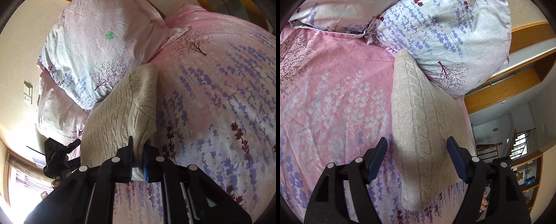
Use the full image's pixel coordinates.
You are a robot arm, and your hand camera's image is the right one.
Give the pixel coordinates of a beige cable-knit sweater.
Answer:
[423, 124]

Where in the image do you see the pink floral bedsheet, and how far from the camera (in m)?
(331, 96), 0.092 m

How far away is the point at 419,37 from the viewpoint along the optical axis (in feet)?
0.517

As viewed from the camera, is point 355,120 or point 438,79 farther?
point 438,79

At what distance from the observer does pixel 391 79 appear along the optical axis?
6.97 inches

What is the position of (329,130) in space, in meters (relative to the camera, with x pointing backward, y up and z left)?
(-0.081, -0.019, 0.092)

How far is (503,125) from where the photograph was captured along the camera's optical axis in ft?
9.104

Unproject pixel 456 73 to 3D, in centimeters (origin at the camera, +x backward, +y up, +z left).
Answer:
(-25.5, 10.3, -10.4)

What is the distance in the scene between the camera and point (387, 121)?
14.6cm

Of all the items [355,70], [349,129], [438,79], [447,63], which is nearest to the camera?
[349,129]

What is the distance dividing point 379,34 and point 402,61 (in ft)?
0.246

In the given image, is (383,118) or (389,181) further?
(383,118)

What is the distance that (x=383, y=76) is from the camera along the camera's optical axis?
16.4 cm

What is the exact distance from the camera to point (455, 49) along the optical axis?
0.186m

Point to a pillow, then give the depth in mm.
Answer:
(444, 43), 172 mm

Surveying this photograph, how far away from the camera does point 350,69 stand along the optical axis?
0.118 m

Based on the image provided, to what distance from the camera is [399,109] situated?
13.2cm

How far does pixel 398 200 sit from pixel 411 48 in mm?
257

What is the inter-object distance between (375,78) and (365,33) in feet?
0.323

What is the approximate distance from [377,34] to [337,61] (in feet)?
0.318
